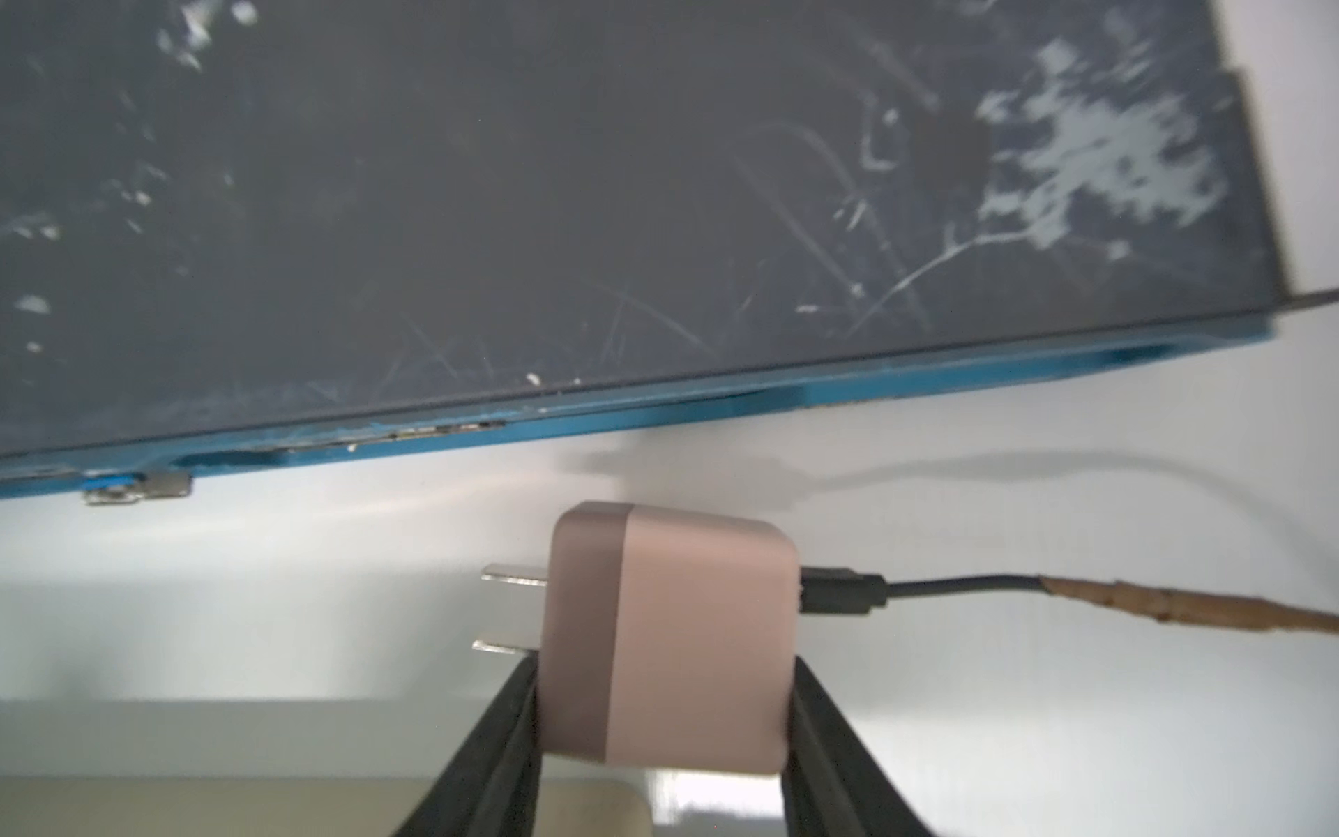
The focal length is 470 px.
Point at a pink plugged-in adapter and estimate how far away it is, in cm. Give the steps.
Location: (671, 597)
Edge pixels: (542, 628), (794, 648)
Span in pixels = √((794 - 542)² + (648 - 628)²) = 253 px
Physical span ≈ 4.4 cm
Depth = focal length × physical span / span in pixels = 470 × 4.4 / 253 = 8.2 cm
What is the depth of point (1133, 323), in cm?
8.1
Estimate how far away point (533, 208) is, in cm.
8.8
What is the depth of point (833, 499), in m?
0.123
